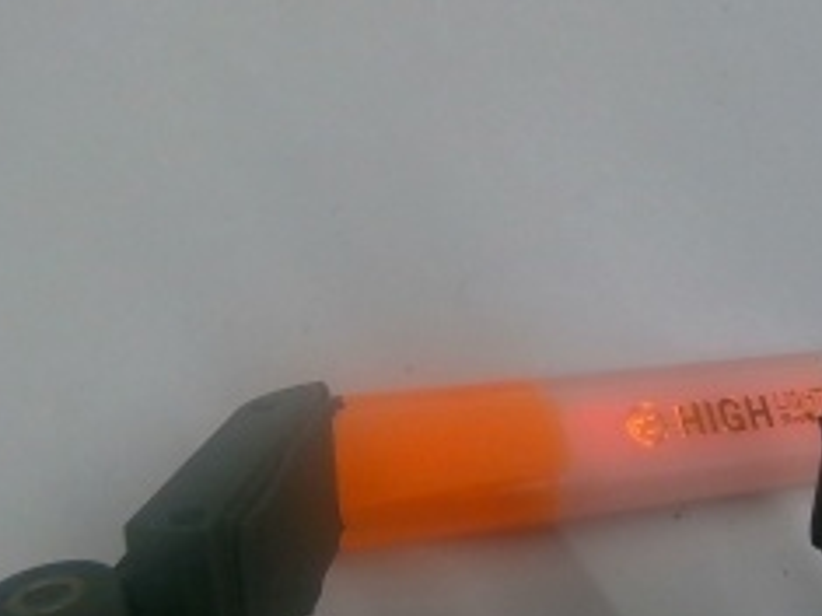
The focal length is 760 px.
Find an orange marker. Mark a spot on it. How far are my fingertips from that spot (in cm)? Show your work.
Where the fingertips would meet: at (576, 457), depth ≈ 11.2 cm
Orange marker: at (564, 449), depth ≈ 12.3 cm
Forward = object depth - fingertip depth = 12.3 - 11.2 = 1.1 cm
Right of the fingertips ≈ -0.1 cm
Down from the fingertips ≈ -0.1 cm
Distance = sqrt(forward^2 + right^2 + down^2) = sqrt(1.1^2 + (-0.1)^2 + (-0.1)^2) = 1.1 cm
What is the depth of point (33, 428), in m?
0.117
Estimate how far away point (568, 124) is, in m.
0.170
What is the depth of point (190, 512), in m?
0.068
